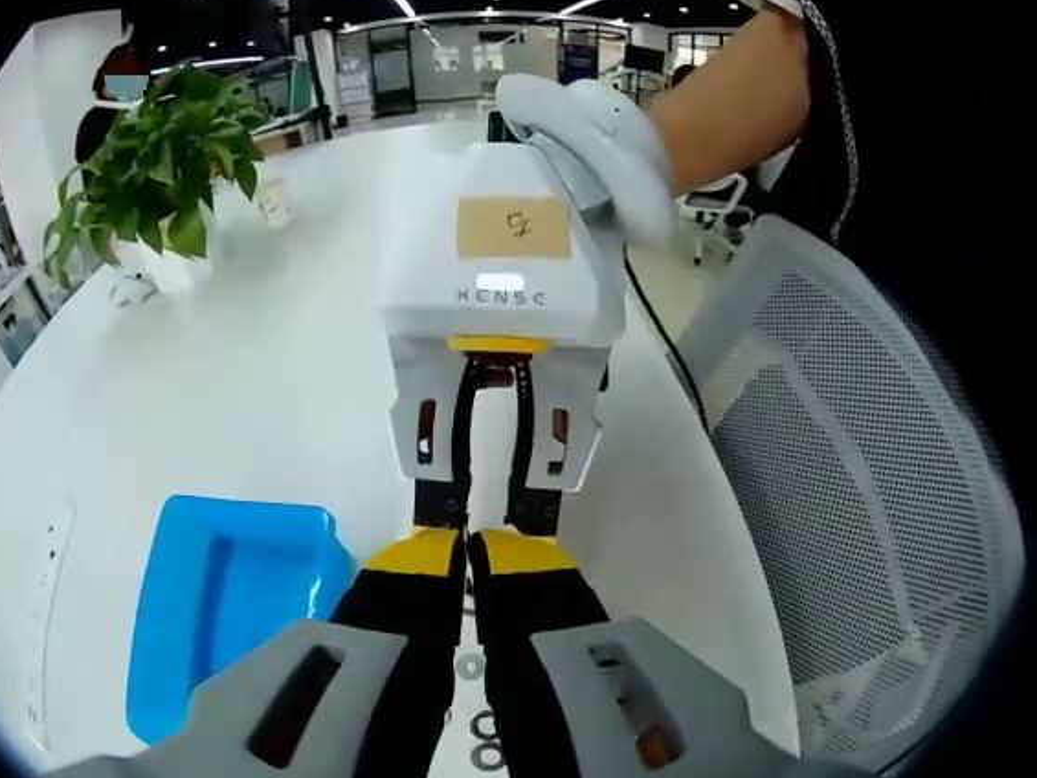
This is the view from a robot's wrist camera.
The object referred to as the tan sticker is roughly 2.4 cm long.
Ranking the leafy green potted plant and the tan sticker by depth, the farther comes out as the leafy green potted plant.
